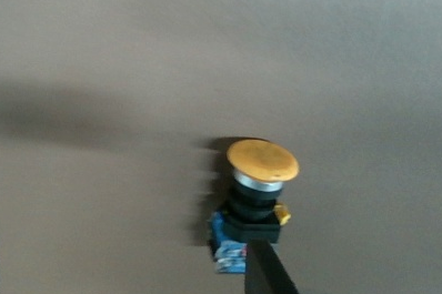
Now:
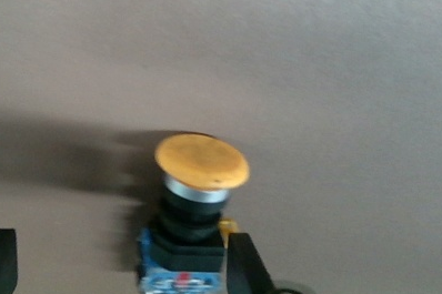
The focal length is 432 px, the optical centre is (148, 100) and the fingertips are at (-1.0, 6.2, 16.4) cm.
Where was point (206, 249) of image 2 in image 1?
[266, 226]
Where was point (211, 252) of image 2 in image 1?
[270, 228]
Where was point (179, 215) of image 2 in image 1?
[245, 201]
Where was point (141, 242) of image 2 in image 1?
[213, 222]
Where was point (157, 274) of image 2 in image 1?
[228, 245]
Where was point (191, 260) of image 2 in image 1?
[255, 234]
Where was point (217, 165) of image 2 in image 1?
[275, 164]
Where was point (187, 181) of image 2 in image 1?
[252, 175]
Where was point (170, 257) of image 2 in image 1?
[239, 232]
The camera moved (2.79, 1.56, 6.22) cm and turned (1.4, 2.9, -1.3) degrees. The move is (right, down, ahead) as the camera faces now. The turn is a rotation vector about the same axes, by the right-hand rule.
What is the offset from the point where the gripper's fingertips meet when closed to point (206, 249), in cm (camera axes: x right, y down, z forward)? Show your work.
Match in image 1: (266, 226)
Lens distortion: small
With the camera's turn undone = (266, 226) rotated by (-1.4, -2.9, 1.3) degrees = (241, 238)
Disparity in x = 241 - 206 = 35 px
Pixels from centre = 241 - 148 = 93 px
Depth = (focal length * move right - pixels from centre * move ahead) / disparity = (432 * 2.79 - 93 * 6.22) / 35 = (1205.28 - 578.46) / 35 = 626.82 / 35 = 17.9 cm
Right of the camera = (x - centre x) * depth / focal length = (206 - 148) * 17.9 / 432 = 2.4 cm
Down from the camera = (y - centre y) * depth / focal length = (249 - 100) * 17.9 / 432 = 6.2 cm
From the fingertips = (right, down, depth) - fingertips = (2.4, 6.2, 17.9) - (-1.0, 6.2, 16.4) = (3.4, 0.0, 1.5) cm
Between the fingers? no
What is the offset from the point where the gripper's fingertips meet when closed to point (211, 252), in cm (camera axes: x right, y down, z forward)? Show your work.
Match in image 1: (270, 228)
Lens distortion: small
With the camera's turn undone = (270, 228) rotated by (-1.4, -2.9, 1.3) degrees = (245, 240)
Disparity in x = 245 - 211 = 34 px
Pixels from centre = 245 - 148 = 97 px
Depth = (focal length * move right - pixels from centre * move ahead) / disparity = (432 * 2.79 - 97 * 6.22) / 34 = (1205.28 - 603.34) / 34 = 601.94 / 34 = 17.7 cm
Right of the camera = (x - centre x) * depth / focal length = (211 - 148) * 17.7 / 432 = 2.6 cm
Down from the camera = (y - centre y) * depth / focal length = (252 - 100) * 17.7 / 432 = 6.2 cm
From the fingertips = (right, down, depth) - fingertips = (2.6, 6.2, 17.7) - (-1.0, 6.2, 16.4) = (3.6, 0.0, 1.3) cm
Between the fingers? maybe
